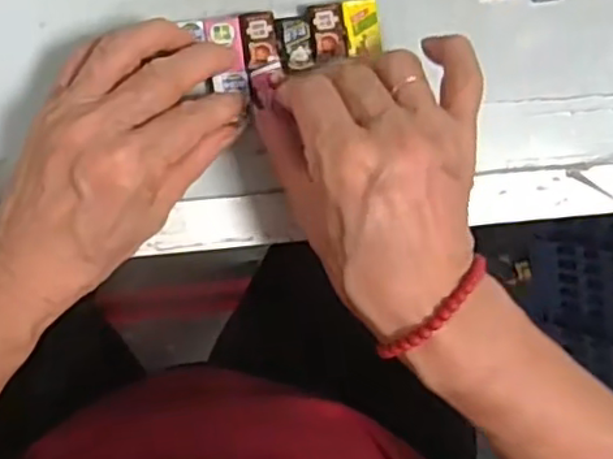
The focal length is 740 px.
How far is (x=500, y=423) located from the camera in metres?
0.31

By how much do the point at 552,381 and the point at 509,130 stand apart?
0.13 metres

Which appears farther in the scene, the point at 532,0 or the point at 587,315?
the point at 587,315

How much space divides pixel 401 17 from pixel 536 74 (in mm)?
75

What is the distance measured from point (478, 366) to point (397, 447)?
132 mm

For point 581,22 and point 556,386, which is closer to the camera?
point 556,386

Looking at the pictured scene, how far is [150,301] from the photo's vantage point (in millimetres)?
989

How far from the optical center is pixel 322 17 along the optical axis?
0.35 meters

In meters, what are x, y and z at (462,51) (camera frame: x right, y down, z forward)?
(0.064, -0.074, 0.313)

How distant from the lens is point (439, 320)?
11.81 inches

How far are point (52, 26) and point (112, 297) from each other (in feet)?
2.30

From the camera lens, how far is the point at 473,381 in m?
0.31

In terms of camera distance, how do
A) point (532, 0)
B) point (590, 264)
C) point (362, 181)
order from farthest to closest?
1. point (590, 264)
2. point (532, 0)
3. point (362, 181)

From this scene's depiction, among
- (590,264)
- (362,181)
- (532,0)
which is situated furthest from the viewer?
(590,264)

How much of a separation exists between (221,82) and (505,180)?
0.15m

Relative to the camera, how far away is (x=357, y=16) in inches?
13.88

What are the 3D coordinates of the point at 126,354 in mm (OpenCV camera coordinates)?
(-134, 93, 544)

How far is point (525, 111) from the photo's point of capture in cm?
38.3

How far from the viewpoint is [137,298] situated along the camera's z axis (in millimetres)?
993

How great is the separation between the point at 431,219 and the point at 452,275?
0.085 feet

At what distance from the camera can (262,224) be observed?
36.0cm

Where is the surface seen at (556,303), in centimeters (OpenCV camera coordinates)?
(35.4, 10.5, 112.0)

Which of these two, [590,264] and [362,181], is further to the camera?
[590,264]
